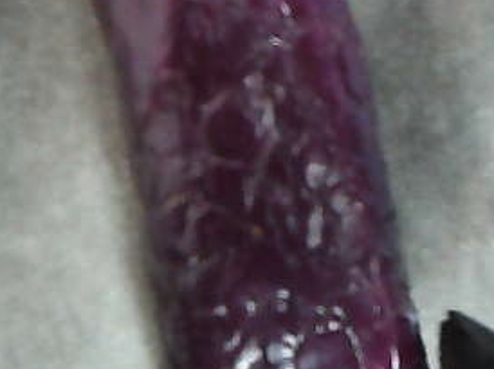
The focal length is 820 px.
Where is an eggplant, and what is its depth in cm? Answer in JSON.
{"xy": [260, 233], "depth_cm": 10.7}
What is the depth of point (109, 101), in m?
0.14
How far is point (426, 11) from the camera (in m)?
0.14
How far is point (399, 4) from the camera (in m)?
0.14
